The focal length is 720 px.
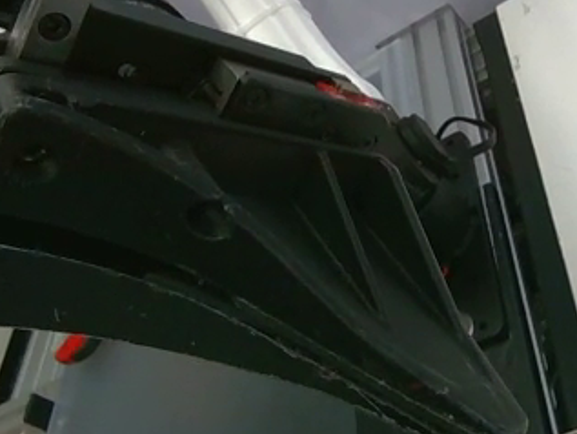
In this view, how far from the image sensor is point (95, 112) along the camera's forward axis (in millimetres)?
131

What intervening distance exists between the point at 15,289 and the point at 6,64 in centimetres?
4.0

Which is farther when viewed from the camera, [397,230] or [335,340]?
[397,230]

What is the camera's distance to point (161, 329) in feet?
0.482

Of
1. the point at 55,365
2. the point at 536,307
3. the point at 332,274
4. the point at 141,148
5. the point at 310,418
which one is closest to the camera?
the point at 141,148

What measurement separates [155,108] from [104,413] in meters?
0.622

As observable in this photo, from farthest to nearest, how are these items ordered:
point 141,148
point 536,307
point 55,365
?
point 55,365 > point 536,307 > point 141,148

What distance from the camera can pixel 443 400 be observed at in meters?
0.140

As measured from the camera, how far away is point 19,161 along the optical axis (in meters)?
0.126

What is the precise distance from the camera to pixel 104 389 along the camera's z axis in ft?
2.403

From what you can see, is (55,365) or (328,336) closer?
(328,336)

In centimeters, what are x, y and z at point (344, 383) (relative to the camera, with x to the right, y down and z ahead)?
(1.2, 3.3, 14.4)

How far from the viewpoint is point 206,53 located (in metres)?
0.155

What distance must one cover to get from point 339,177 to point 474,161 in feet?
1.295

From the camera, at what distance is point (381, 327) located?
14.5cm

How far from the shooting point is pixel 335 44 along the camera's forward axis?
0.733 meters

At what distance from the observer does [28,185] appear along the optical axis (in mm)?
128

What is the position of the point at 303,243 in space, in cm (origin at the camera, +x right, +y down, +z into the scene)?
(0.4, 0.5, 15.2)

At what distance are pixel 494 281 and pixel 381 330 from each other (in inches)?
13.49

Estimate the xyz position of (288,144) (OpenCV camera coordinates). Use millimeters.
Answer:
(0, -16, 158)

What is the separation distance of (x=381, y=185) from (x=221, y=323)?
51 millimetres

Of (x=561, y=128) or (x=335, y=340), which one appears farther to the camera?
(x=561, y=128)

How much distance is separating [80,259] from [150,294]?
14 mm
